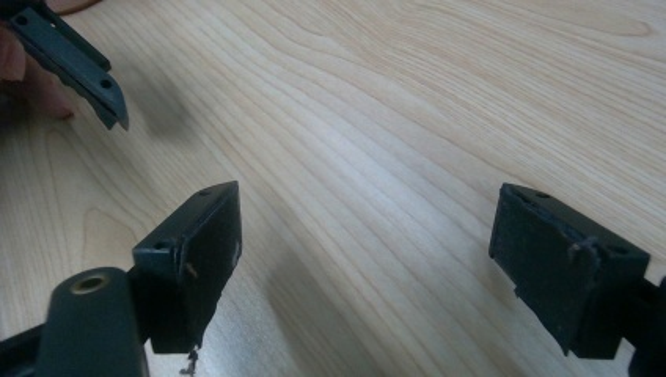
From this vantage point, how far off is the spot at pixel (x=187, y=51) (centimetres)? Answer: Its depth is about 17.9 centimeters.
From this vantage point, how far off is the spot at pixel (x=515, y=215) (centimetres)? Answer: Its depth is about 8.2 centimeters.
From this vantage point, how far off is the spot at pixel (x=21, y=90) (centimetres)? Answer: Its depth is about 16.5 centimeters.
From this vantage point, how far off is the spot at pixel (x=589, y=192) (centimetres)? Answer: Its depth is about 11.2 centimeters.
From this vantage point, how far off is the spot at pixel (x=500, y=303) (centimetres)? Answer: Its depth is about 9.9 centimeters.
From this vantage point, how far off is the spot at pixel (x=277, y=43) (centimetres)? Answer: Its depth is about 17.2 centimeters.
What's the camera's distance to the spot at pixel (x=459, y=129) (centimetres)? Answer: Estimated at 13.2 centimeters.
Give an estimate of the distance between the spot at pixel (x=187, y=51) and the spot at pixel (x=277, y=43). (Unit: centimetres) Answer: Close to 4.9 centimeters.
